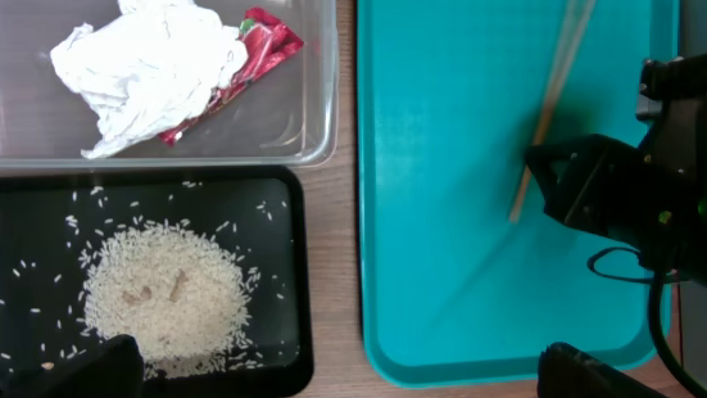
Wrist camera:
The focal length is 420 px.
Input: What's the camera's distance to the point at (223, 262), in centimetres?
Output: 35.2 cm
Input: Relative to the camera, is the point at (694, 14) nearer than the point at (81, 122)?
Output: Nope
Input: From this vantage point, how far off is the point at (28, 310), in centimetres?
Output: 32.9 cm
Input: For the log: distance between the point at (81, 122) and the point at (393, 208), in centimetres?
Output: 26.9 cm
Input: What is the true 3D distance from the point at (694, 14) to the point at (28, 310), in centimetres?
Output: 64.1 cm
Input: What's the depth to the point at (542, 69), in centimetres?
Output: 39.3 cm
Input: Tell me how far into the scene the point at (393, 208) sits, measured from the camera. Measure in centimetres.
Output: 37.4 cm
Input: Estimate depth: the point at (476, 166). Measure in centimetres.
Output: 38.6 cm
